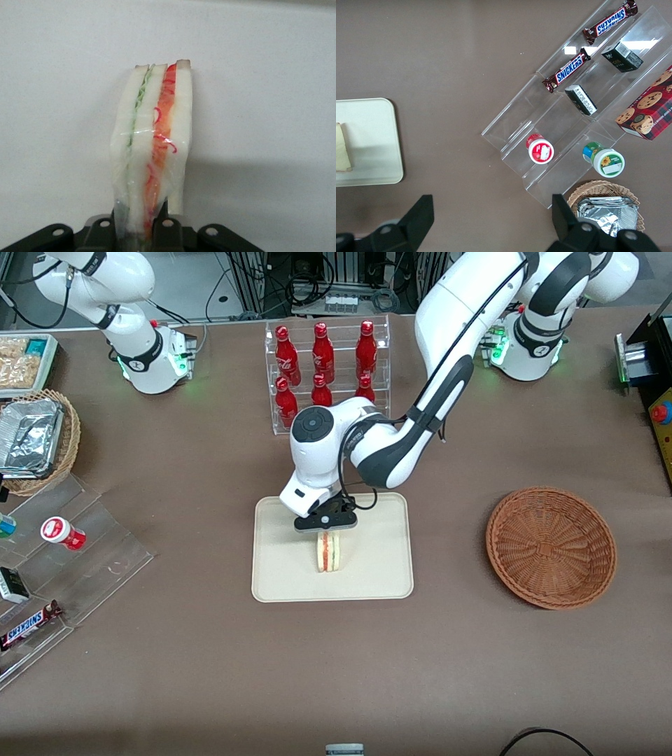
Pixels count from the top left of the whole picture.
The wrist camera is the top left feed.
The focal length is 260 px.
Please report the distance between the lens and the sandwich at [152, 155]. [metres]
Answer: ~0.138 metres
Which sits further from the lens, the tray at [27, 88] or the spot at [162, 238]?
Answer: the tray at [27, 88]
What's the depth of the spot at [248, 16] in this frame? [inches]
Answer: ~8.9 inches
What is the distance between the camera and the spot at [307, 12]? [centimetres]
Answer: ~22.7 centimetres
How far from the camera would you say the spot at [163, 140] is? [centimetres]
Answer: ~14.3 centimetres
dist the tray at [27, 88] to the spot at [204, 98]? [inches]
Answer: ~6.1 inches
